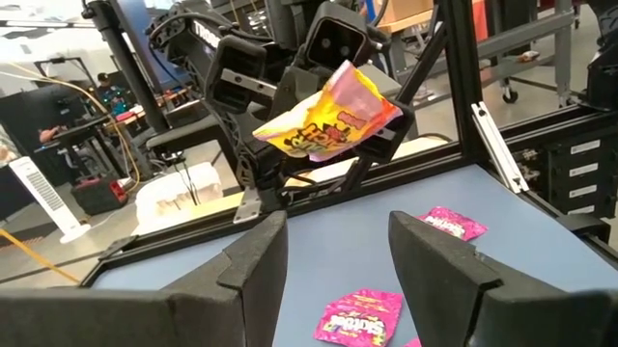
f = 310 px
From the hand camera's perspective, the packet at (342,115) is offset from the gripper centerline by 2.8 cm up.
The side offset from the fingertips to the packet at (342,115) works out to 0.7 cm to the right.
